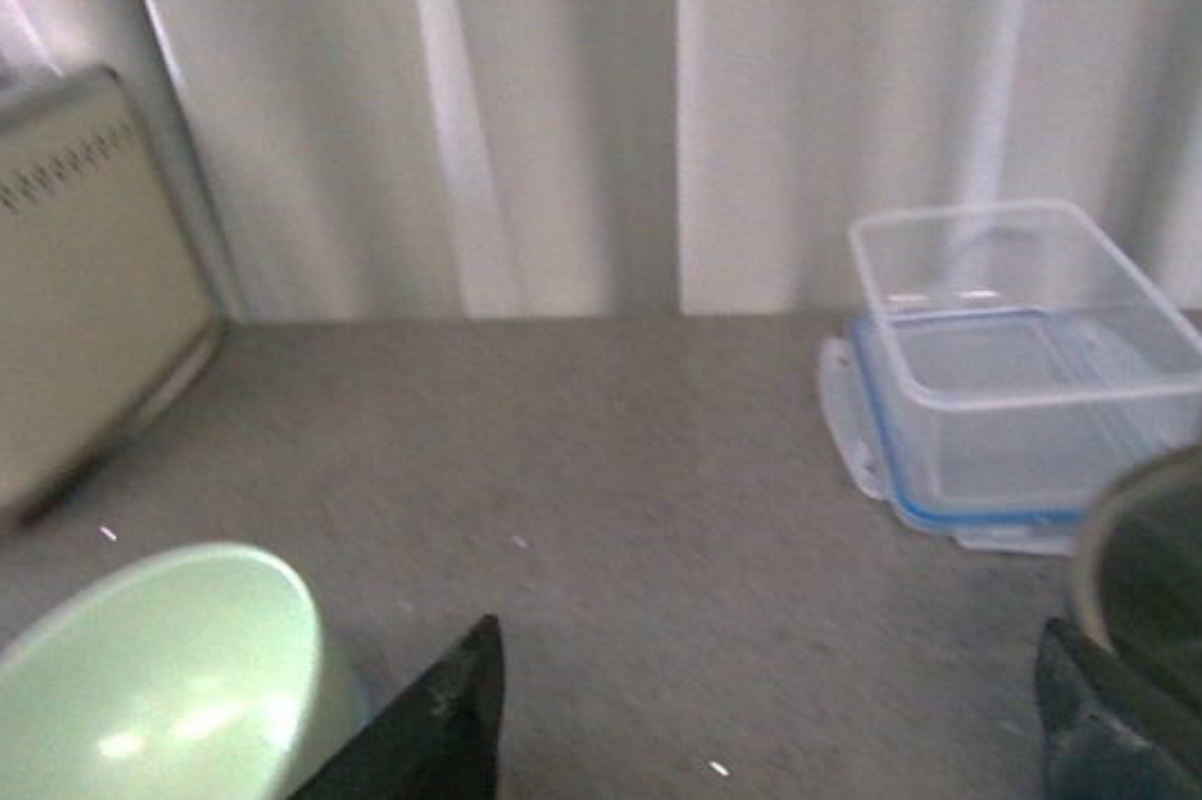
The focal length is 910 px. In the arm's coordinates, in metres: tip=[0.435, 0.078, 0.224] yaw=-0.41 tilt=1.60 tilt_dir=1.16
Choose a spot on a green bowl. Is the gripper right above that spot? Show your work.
Green bowl: pixel (182, 694)
Going straight down, the gripper lands: below the image
Offset right in the image ≈ -0.195 m
Offset up in the image ≈ 0.148 m
Image right, in the arm's axes = (cos(yaw), sin(yaw)) = (cos(-0.41), sin(-0.41)) = (0.917, -0.399)
Image up, in the arm's axes = (-sin(yaw), cos(yaw)) = (0.399, 0.917)
Move = offset right × image right + offset up × image up = -0.195 × (0.917, -0.399) + 0.148 × (0.399, 0.917) = (-0.120, 0.214) m
Target = tip + move = (0.435, 0.078) + (-0.120, 0.214) = (0.315, 0.292) m
Length of the move = √((-0.120)² + 0.214²) = 0.245 m
Lined up (within 0.02 m)? 0.245 ≥ 0.02, so no
